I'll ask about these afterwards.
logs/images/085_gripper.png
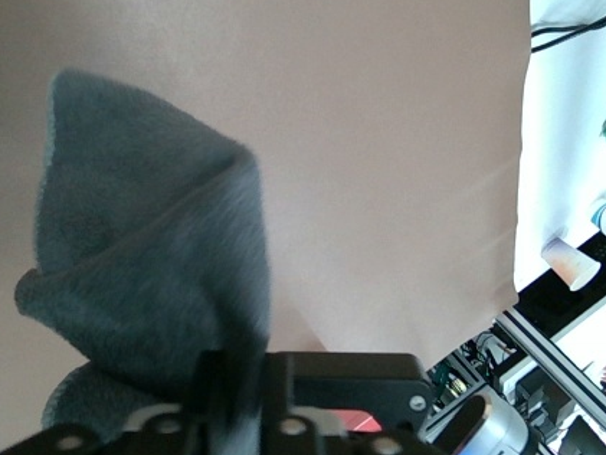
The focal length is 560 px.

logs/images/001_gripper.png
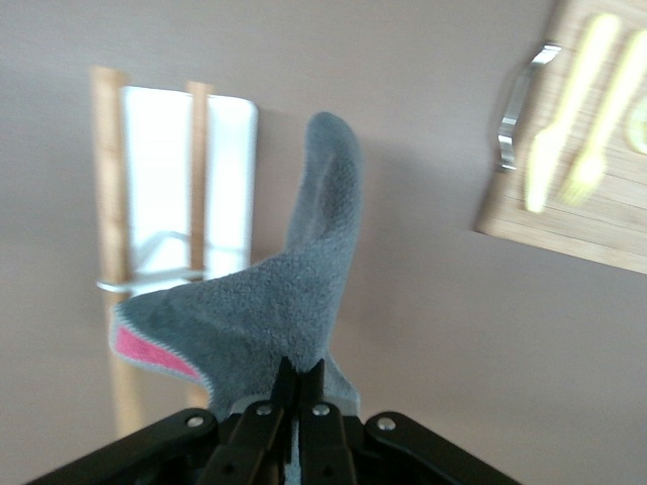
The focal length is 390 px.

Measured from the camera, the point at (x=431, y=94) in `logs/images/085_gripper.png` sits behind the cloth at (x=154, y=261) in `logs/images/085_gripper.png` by 47.2 cm.
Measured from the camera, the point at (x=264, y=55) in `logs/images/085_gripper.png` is 45.8 cm away.
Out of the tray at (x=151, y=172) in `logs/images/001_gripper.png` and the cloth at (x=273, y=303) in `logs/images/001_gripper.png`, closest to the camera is the cloth.
